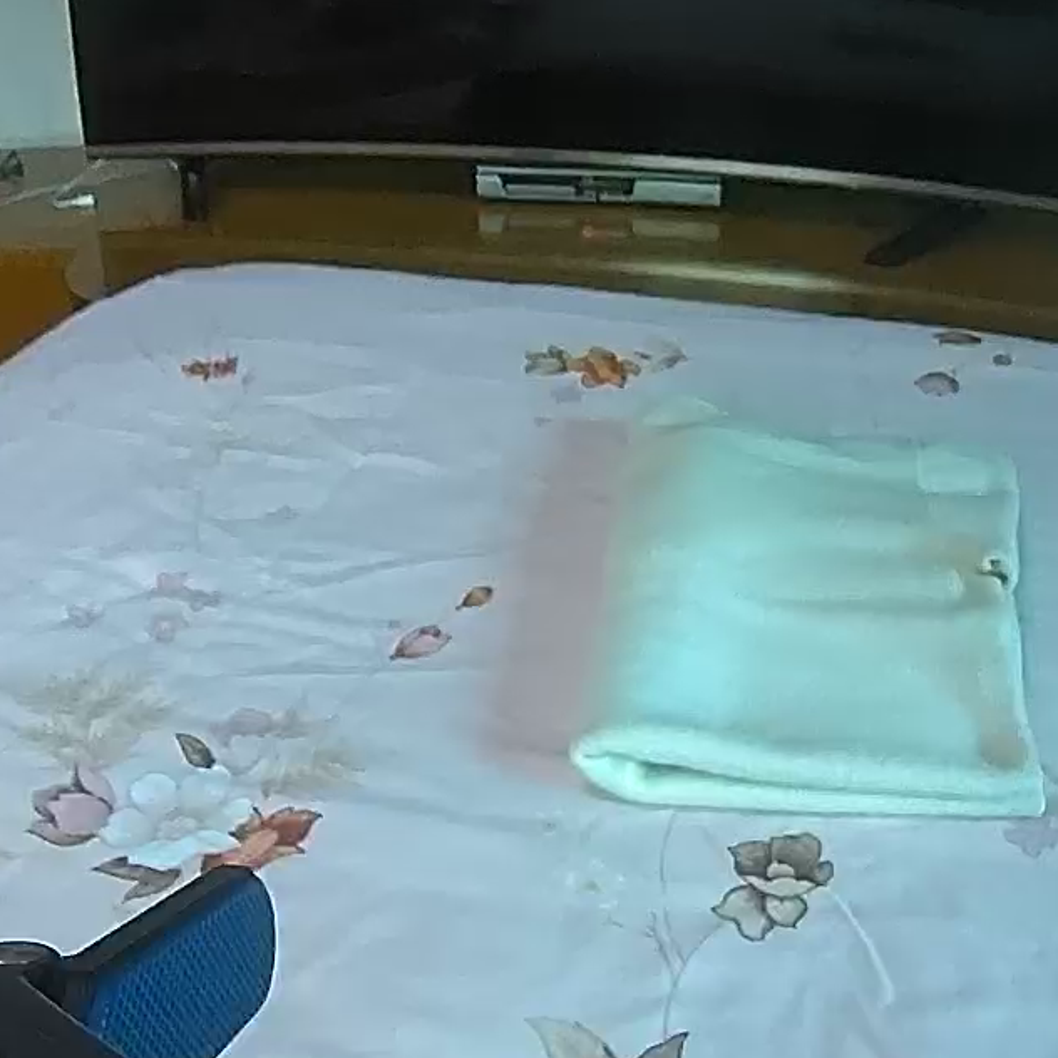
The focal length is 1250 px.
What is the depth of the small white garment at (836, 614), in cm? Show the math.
True span ≈ 18.9 cm
Edges: (606, 599), (1017, 626)
Span in pixels = sqrt((1017 - 606)^2 + (626 - 599)^2) = 412 px
Distance = focal length * true span / span in pixels = 1250 * 18.9 / 412 = 57.3 cm
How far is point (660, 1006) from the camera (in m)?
0.382
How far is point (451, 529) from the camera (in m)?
0.603
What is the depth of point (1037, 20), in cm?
111.8
